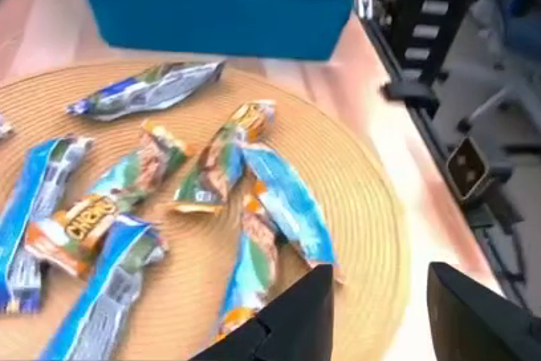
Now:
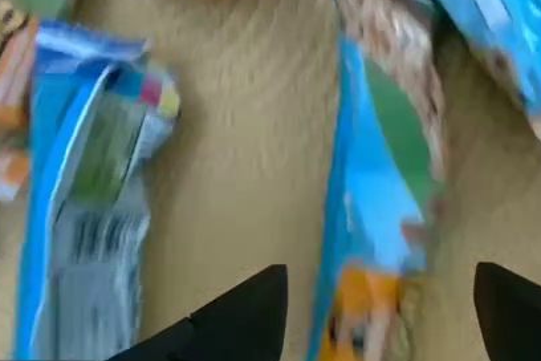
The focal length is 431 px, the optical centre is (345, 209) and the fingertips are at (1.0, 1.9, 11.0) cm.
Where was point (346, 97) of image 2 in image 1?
[240, 249]
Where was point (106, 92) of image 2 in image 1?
[144, 235]
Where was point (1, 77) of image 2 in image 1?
[96, 227]
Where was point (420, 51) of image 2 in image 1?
[269, 238]
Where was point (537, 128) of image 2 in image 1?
[310, 264]
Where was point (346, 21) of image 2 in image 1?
[243, 225]
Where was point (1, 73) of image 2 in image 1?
[97, 226]
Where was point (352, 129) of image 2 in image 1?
[240, 261]
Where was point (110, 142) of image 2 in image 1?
[138, 253]
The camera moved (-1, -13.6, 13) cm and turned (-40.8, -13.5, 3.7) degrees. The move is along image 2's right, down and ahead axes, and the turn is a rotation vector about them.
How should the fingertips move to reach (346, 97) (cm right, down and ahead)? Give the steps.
In image 1: (240, 249)
Lens distortion: small
With the camera's turn undone = (240, 249) rotated by (40.8, 13.5, -3.7) degrees = (329, -90)
Disparity in y = -90 − 97 = -187 px
Pixels from centre = -90 − 209 = -299 px
Depth = (focal length × move down − pixels from centre × move ahead) ÷ disparity = (431 × (-13.6) − (-299) × 13) ÷ (-187) = (-5861.6 − (-3887)) ÷ (-187) = -1974.6 ÷ (-187) = 10.6 cm
Right of the camera = (x − centre x) × depth ÷ focal length = (346 − 345) × 10.6 ÷ 431 = 0.0 cm
Down from the camera = (y − centre y) × depth ÷ focal length = (97 − 209) × 10.6 ÷ 431 = -2.8 cm
From the fingertips = (right, down, depth) − fingertips = (0.0, -2.8, 10.6) − (1.0, 1.9, 11.0) = (-1.0, -4.7, -0.4) cm
Would closing now pinch that exact spot? no
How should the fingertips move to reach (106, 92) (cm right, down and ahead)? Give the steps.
In image 1: (144, 235)
Lens distortion: small
With the camera's turn undone = (144, 235) rotated by (40.8, 13.5, -3.7) degrees = (221, -94)
Disparity in y = -94 − 92 = -186 px
Pixels from centre = -94 − 209 = -303 px
Depth = (focal length × move down − pixels from centre × move ahead) ÷ disparity = (431 × (-13.6) − (-303) × 13) ÷ (-186) = (-5861.6 − (-3939)) ÷ (-186) = -1922.6 ÷ (-186) = 10.3 cm
Right of the camera = (x − centre x) × depth ÷ focal length = (106 − 345) × 10.3 ÷ 431 = -5.7 cm
Down from the camera = (y − centre y) × depth ÷ focal length = (92 − 209) × 10.3 ÷ 431 = -2.8 cm
From the fingertips = (right, down, depth) − fingertips = (-5.7, -2.8, 10.3) − (1.0, 1.9, 11.0) = (-6.7, -4.7, -0.7) cm
Would closing now pinch that exact spot? no
